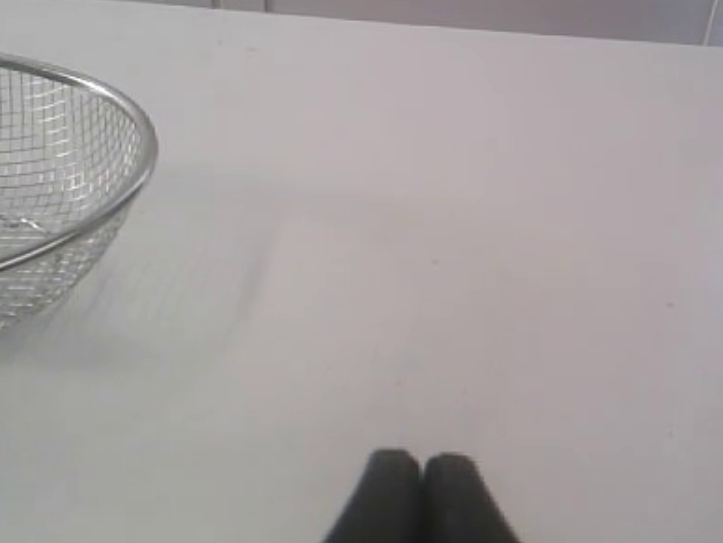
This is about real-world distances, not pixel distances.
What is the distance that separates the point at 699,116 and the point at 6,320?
43.2 centimetres

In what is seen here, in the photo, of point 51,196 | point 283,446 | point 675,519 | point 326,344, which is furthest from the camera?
point 51,196

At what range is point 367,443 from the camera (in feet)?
1.13

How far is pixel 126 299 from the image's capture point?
422mm

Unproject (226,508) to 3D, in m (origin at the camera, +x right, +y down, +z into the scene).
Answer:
(-0.046, 0.081, 0.320)

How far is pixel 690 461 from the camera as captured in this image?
13.11 inches

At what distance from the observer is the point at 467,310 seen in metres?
0.41

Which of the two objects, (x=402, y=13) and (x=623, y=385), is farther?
(x=402, y=13)

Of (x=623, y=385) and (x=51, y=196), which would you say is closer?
(x=623, y=385)

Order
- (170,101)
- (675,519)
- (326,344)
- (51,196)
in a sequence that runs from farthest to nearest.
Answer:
(170,101), (51,196), (326,344), (675,519)

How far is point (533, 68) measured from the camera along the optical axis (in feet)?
2.14

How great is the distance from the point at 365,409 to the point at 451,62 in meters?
0.37

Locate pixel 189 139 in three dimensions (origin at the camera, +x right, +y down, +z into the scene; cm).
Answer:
(-10.1, -7.9, 55.5)

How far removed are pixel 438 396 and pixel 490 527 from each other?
27.2 cm

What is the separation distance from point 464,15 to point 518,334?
27.13 inches

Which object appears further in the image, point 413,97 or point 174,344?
point 413,97

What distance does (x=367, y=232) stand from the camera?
0.47 m

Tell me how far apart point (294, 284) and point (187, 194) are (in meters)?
0.10

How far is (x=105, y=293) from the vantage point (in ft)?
1.39

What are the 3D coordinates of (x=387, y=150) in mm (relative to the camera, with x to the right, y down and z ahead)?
(16, -72, 543)

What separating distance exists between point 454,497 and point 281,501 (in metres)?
0.23

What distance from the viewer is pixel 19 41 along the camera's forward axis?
0.69 meters

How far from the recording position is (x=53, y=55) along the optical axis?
66.5 centimetres
